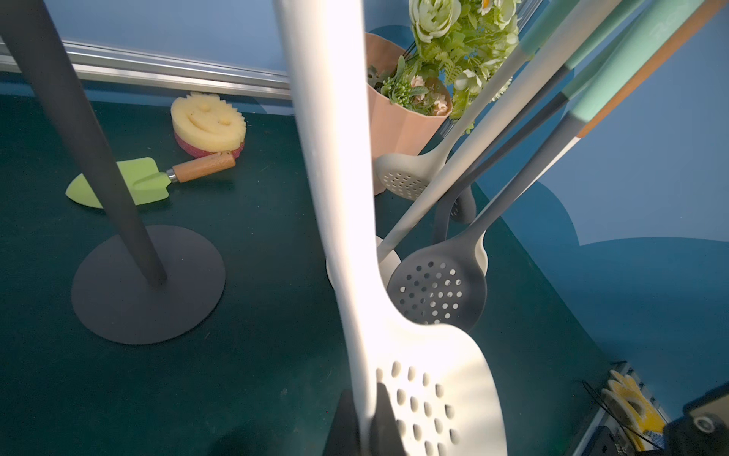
- closer to camera: pixel (650, 222) or the green trowel at (145, 182)?
= green trowel at (145, 182)
- Guess how far pixel (204, 343) is from the lens. In centimeters, please.
= 27.9
- Pixel (233, 421) is it farther from camera than pixel (145, 173)?
= No
- From the camera, how far is pixel (118, 186) in centimeters?
= 17.5
- What's the range from the camera to pixel (188, 423) in centimeters?
= 24.3
- From the camera, how far is pixel (526, 324) in centimeters?
= 49.9
